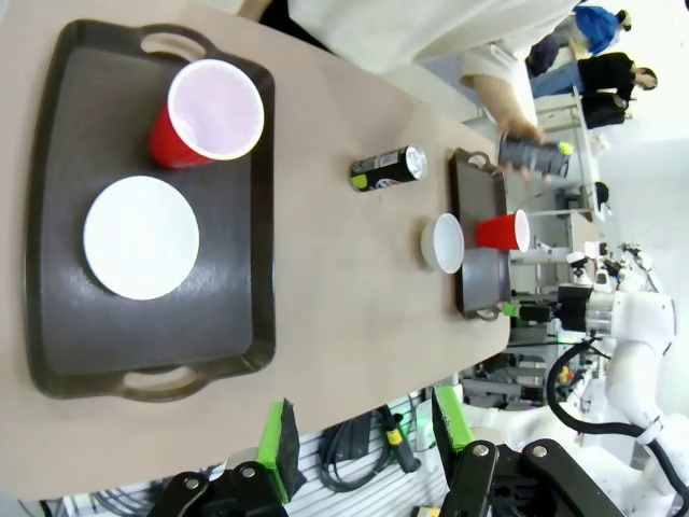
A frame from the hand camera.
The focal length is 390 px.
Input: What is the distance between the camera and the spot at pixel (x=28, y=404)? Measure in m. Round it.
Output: It's about 0.28 m away.
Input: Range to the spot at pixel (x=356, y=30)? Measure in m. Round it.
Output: Its depth is about 0.57 m.
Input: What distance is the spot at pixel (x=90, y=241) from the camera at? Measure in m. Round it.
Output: 0.30 m, roughly.
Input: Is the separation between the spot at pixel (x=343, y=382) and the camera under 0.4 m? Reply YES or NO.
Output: NO
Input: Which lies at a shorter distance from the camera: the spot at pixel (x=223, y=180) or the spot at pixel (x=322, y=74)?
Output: The spot at pixel (x=223, y=180), by the look of it.
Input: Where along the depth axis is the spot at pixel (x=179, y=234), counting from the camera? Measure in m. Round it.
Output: Somewhere near 0.37 m.
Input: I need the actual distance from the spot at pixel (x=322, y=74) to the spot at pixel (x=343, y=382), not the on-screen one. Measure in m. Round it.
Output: I'd say 0.51 m.
